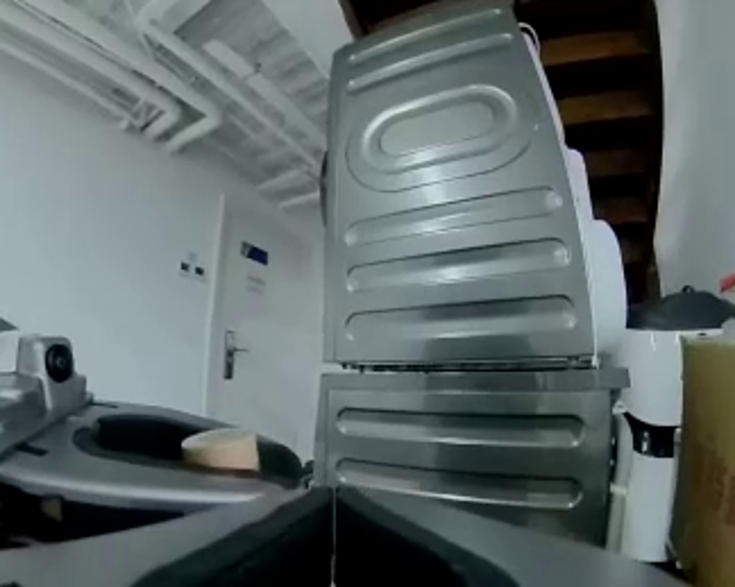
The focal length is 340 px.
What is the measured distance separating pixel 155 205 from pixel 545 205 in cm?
196.3

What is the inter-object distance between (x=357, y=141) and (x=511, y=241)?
39.0 cm

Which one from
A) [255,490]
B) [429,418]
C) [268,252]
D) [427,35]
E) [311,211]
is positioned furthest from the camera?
[311,211]

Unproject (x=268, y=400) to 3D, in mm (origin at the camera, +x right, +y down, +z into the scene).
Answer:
(-716, 775, 2349)

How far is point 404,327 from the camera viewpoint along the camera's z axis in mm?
580

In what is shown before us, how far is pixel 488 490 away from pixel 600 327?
0.976 feet

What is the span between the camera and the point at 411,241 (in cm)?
60.7

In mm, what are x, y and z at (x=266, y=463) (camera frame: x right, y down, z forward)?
(-43, 73, 133)

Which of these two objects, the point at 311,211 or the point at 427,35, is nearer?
the point at 427,35

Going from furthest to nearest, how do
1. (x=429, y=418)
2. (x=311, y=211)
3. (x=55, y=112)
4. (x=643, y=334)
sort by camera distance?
(x=311, y=211), (x=55, y=112), (x=643, y=334), (x=429, y=418)

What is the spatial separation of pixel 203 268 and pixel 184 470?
2.139m

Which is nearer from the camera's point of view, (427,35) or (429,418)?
(429,418)

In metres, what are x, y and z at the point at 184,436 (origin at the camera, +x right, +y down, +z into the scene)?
(-0.088, 0.069, 0.144)

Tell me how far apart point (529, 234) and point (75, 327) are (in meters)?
1.799

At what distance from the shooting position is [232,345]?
213.0 centimetres

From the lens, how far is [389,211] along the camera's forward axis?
0.639 meters

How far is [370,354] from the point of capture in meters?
0.594

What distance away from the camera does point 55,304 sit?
1.205 m

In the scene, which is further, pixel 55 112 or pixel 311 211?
pixel 311 211

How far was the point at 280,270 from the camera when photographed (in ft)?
8.669

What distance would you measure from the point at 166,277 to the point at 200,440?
196.4cm

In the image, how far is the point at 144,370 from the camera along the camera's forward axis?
1.564 m

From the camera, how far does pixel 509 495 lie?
44.7 centimetres
